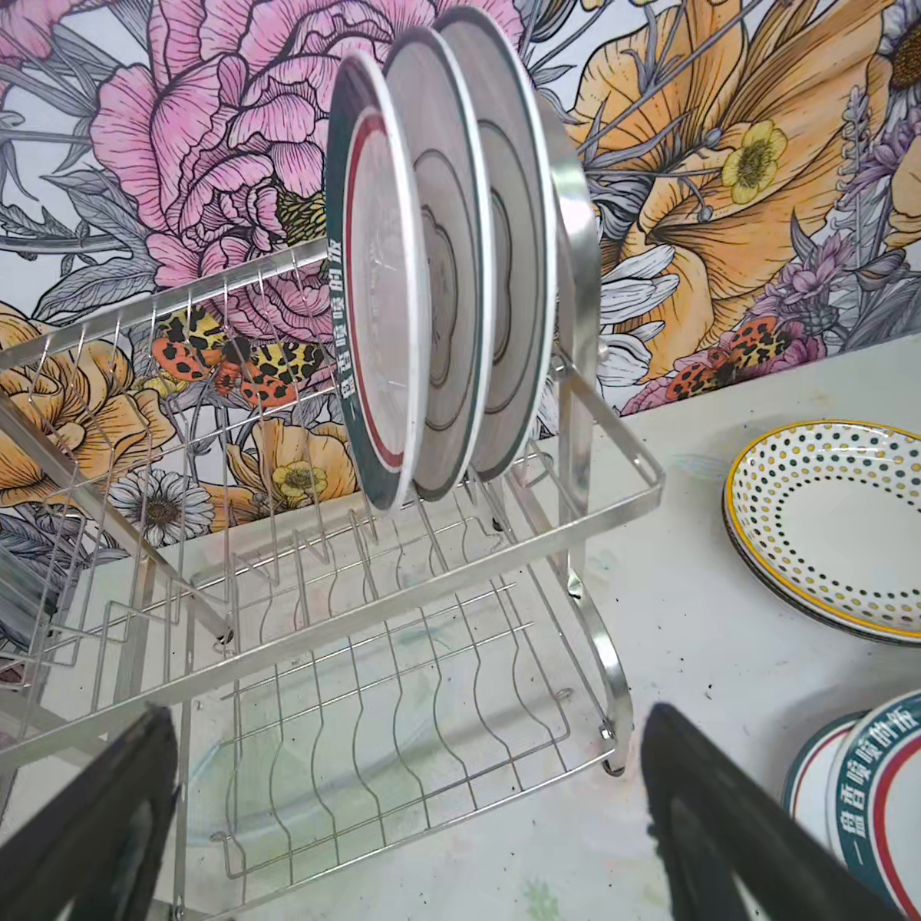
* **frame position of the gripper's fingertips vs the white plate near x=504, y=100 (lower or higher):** Lower.
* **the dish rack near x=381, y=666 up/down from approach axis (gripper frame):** 0.30 metres down.
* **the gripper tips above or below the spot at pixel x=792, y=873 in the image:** Above.
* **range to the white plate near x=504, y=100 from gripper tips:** 0.16 metres.
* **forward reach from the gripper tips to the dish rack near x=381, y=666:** 0.29 metres.
